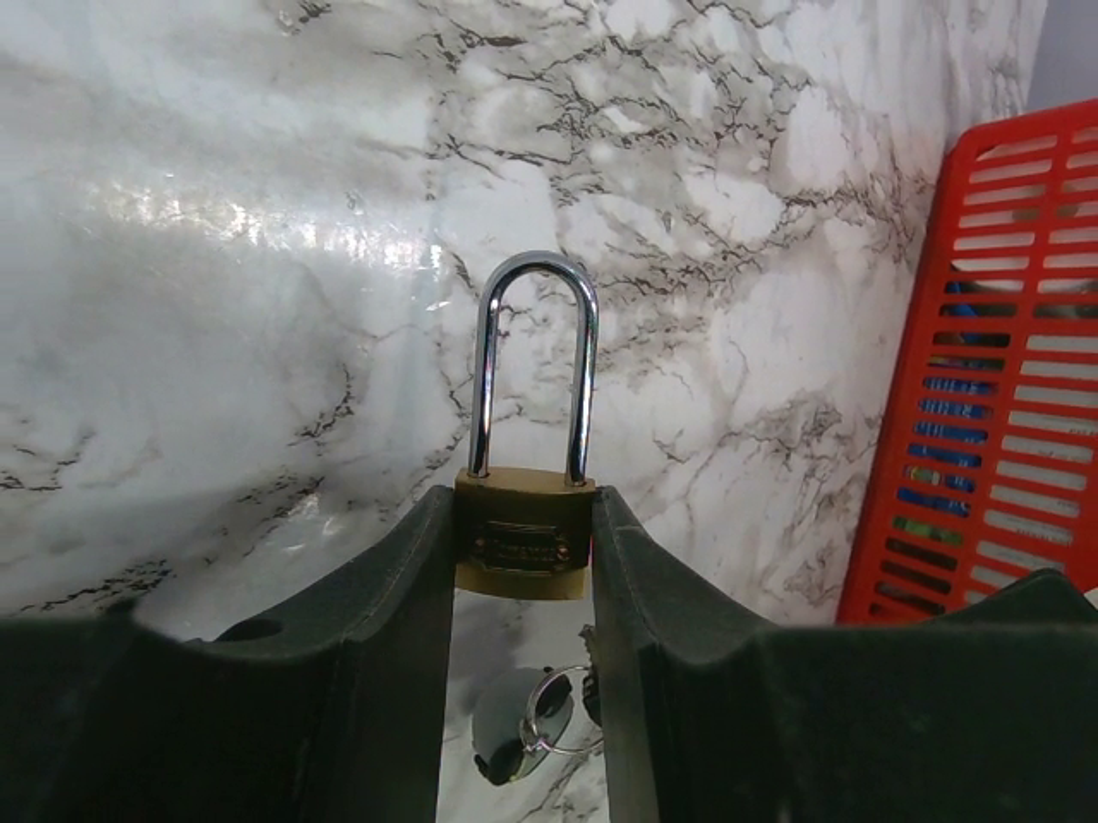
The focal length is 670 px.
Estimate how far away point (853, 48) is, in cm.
31.3
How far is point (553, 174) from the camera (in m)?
0.190
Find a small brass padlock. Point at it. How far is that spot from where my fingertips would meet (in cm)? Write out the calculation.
Where the fingertips would meet: pixel (524, 504), depth ≈ 14.9 cm
Small brass padlock: pixel (520, 518), depth ≈ 14.2 cm
Forward = object depth - fingertip depth = 14.2 - 14.9 = -0.7 cm
Right of the fingertips ≈ -0.1 cm
Down from the fingertips ≈ 0.2 cm
Straight-line distance = sqrt(forward^2 + right^2 + down^2) = sqrt((-0.7)^2 + (-0.1)^2 + 0.2^2) = 0.7 cm
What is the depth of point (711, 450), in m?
0.282
